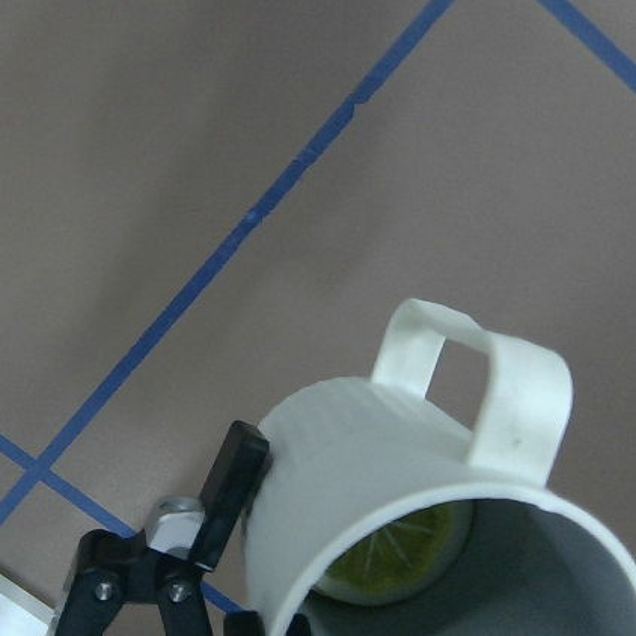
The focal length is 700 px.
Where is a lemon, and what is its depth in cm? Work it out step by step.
Pixel: (398, 568)
Opposite edges: (327, 596), (470, 525)
Apparent size = √((470 - 327)² + (596 - 525)²) = 160 px
Actual size ≈ 5.1 cm
Depth = focal length × actual size / apparent size = 700 × 5.1 / 160 = 22.3 cm
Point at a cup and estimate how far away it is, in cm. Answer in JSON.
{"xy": [368, 472], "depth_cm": 16.1}
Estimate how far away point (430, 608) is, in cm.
21.8
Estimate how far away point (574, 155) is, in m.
0.38
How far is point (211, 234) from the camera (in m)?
0.40
